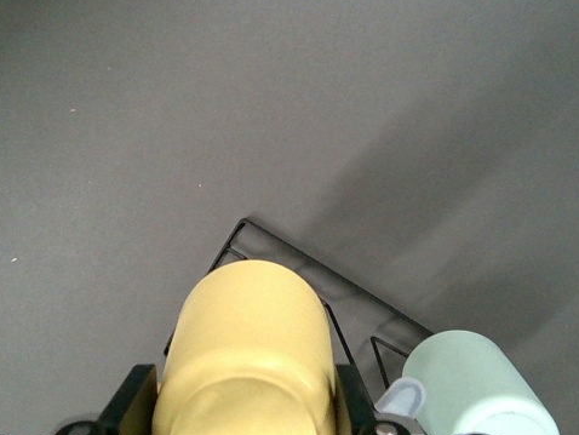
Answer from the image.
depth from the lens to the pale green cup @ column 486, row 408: 10 inches
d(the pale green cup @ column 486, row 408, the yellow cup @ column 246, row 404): 6 inches
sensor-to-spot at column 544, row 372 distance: 16 inches
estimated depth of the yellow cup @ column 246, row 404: 6 inches
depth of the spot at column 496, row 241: 15 inches
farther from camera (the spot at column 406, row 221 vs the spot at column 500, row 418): the spot at column 406, row 221
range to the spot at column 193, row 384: 6 inches
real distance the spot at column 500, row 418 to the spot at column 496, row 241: 7 inches
